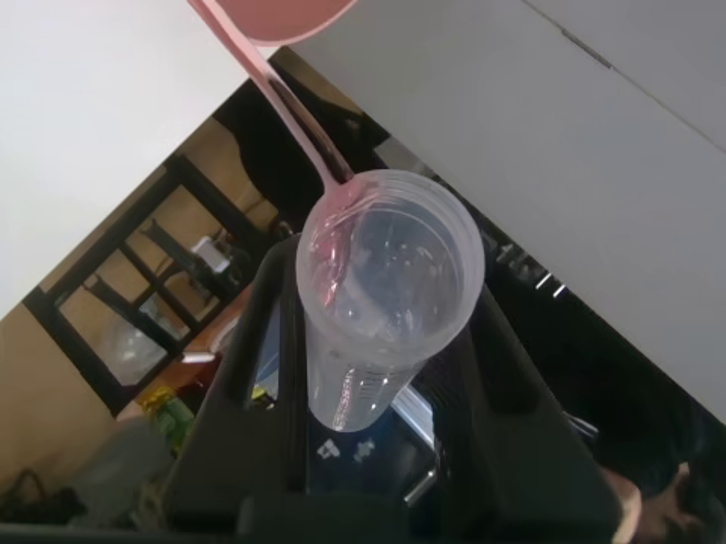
Could you tell me how far apart point x=144, y=27 and point x=394, y=117 really are? Report lengths in centimeters. 45.4
Range to point x=611, y=251? Report lengths in centimeters. 53.0
Which sits in front relative to the camera, point x=210, y=79 or point x=394, y=117? point x=210, y=79
